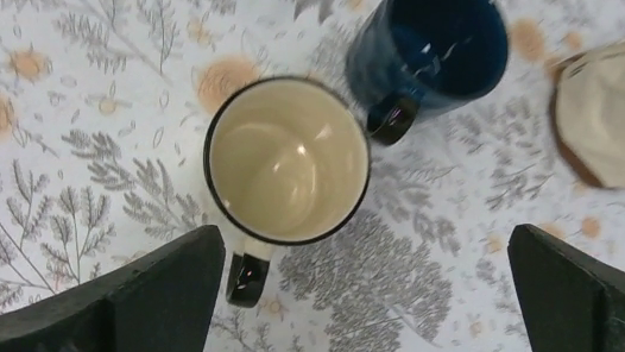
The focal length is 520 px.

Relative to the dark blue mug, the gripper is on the left.
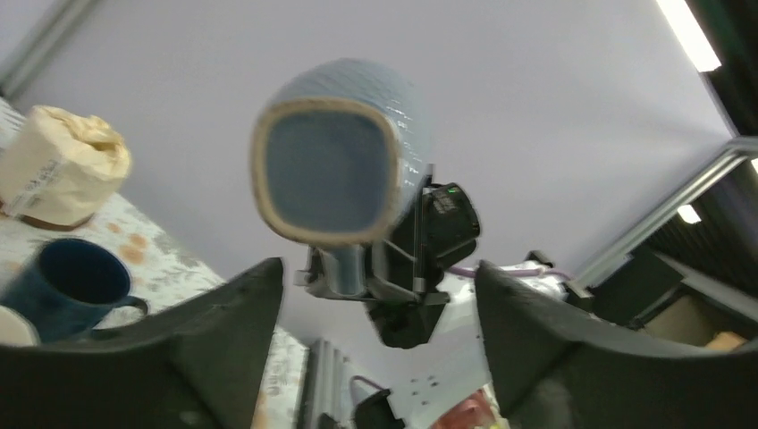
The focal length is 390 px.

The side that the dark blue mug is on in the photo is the left.
